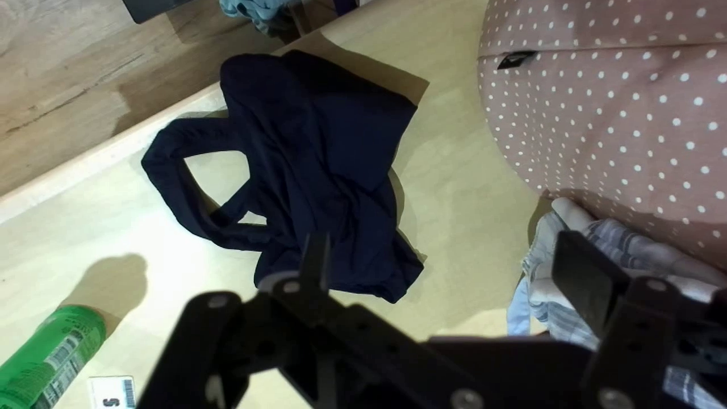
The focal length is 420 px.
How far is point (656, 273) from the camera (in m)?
0.30
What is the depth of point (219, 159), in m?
0.47
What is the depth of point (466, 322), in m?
0.57
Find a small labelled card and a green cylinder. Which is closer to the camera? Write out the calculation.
Small labelled card: at (112, 392), depth: about 53.7 cm
Green cylinder: at (57, 353), depth: about 42.4 cm
Depths: 42.4 < 53.7
Closer to the camera: green cylinder
